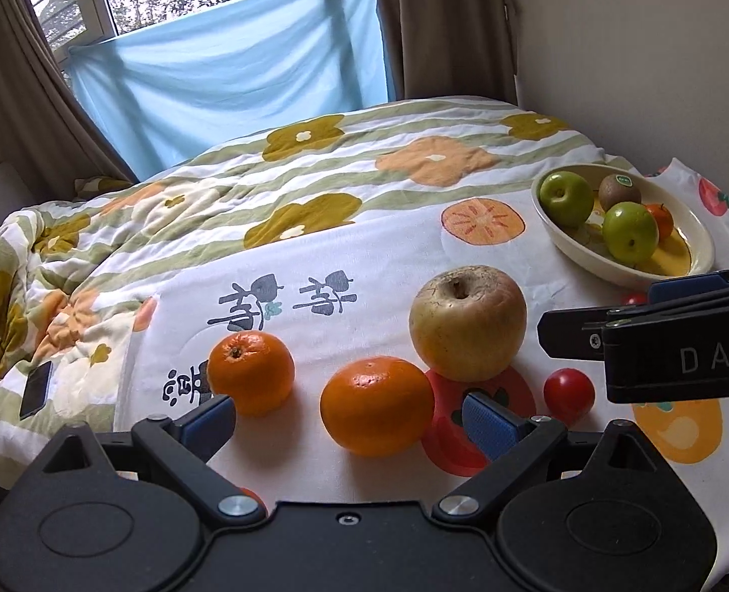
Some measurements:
Q: distance between the surface at x=506, y=37 and the surface at x=100, y=332, in centimetres? Return JSON.
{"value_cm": 164.3}

Q: distance between the surface at x=361, y=23 and the surface at x=236, y=226, in centimetres? Return JSON.
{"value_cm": 110.3}

Q: distance between the surface at x=649, y=434 and the surface at x=457, y=21, in centimetres? Return JSON.
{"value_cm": 154.7}

How far is the surface at x=506, y=37 from me, looking through this camera, in centimetres? Return JSON.
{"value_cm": 114.5}

